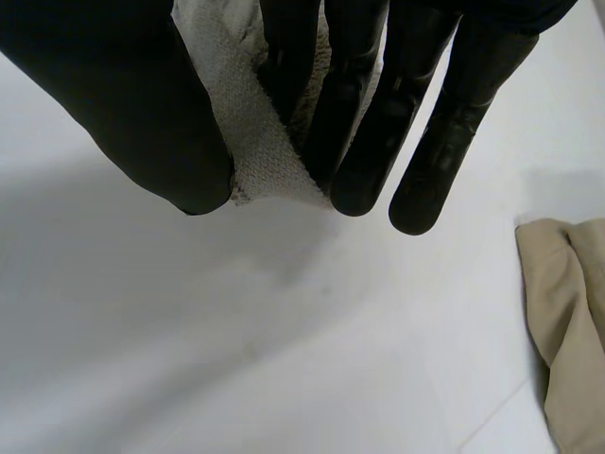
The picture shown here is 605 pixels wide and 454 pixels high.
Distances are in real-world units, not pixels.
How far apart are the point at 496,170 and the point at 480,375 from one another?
0.560 ft

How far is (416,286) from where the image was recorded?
0.823 ft

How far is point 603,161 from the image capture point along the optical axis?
0.45 metres

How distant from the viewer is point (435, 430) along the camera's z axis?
0.24m

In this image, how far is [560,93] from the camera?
41.5 centimetres

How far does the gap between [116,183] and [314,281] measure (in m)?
0.11

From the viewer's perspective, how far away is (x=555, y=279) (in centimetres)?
29.5

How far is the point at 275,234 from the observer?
205mm

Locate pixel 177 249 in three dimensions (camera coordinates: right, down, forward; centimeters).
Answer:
(-5.8, 1.2, 17.8)

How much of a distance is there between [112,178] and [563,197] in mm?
409

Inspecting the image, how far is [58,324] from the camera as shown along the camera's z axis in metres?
0.15

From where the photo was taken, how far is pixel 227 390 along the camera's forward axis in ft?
0.58

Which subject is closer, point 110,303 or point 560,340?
point 110,303

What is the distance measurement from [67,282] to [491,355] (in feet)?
0.92

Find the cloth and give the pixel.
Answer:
[254,133]

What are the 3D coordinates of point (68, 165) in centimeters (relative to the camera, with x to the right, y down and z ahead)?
(-10.0, -2.6, 16.1)

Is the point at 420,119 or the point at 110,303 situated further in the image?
the point at 420,119

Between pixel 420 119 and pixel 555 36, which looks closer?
pixel 420 119
